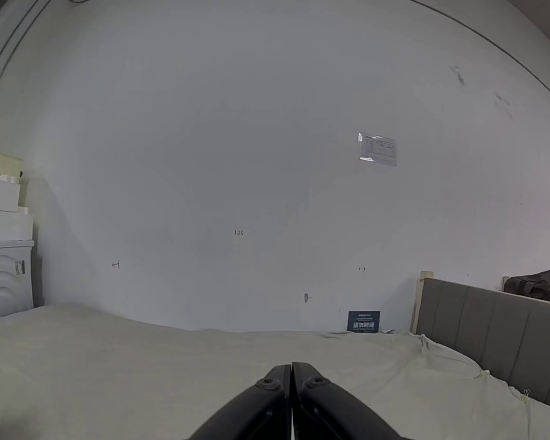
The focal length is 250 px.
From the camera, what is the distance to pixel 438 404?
0.419m

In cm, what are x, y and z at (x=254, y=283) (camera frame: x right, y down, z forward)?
(-9.6, 29.1, 111.3)

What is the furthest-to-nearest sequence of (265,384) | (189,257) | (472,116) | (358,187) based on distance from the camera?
1. (472,116)
2. (358,187)
3. (189,257)
4. (265,384)

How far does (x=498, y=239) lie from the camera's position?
1202 millimetres

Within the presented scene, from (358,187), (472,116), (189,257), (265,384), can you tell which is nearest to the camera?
(265,384)

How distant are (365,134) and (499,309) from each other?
1.028 metres

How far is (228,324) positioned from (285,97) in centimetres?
117.6

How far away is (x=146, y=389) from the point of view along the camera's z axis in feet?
1.591

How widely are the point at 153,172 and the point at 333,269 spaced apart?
3.313 ft

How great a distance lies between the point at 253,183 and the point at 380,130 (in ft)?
2.444

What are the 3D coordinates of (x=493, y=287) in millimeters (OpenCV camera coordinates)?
(1451, 391, 1167)

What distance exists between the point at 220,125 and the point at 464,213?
146.4 cm

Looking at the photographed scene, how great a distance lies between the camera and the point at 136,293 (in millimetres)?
1081

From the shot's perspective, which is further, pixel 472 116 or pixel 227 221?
pixel 472 116

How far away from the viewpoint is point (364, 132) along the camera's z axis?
122.1 centimetres

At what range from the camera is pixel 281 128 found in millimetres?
1199

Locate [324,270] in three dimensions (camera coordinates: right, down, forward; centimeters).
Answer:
(23.3, 23.9, 113.5)

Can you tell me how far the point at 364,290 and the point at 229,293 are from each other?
656 millimetres

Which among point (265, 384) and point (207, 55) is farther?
point (207, 55)

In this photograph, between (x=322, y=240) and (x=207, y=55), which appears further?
(x=207, y=55)

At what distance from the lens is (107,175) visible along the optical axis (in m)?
1.137

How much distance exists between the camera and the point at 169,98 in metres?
1.190

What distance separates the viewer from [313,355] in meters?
0.797
